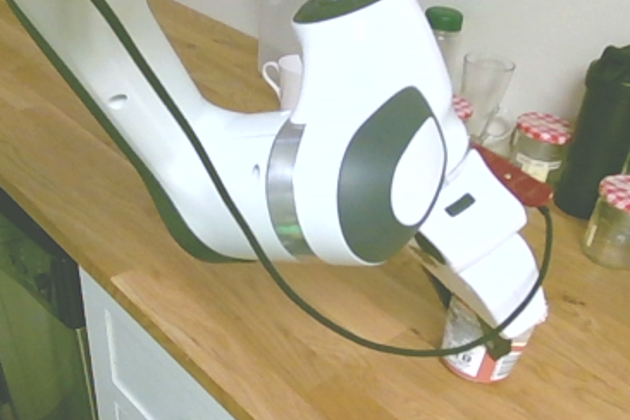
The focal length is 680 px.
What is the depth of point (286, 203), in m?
0.380
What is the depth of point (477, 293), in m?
0.462
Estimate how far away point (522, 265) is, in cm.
46.0
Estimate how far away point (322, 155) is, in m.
0.365
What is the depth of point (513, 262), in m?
0.458
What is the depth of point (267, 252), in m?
0.416
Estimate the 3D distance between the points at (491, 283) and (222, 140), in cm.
20.1
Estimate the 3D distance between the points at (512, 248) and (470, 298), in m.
0.068
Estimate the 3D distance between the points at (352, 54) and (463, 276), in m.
0.169
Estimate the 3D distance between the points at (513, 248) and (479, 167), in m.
0.061
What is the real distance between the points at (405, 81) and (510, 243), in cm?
13.7
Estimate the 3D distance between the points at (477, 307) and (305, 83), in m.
0.222
